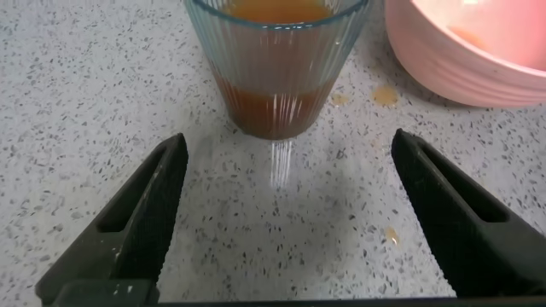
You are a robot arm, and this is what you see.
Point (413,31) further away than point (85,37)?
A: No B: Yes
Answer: A
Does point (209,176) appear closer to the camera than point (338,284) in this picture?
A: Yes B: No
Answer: B
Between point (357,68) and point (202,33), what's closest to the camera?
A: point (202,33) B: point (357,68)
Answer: A
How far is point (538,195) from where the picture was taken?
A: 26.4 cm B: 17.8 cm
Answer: B
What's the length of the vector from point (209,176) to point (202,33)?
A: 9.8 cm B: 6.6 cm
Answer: A
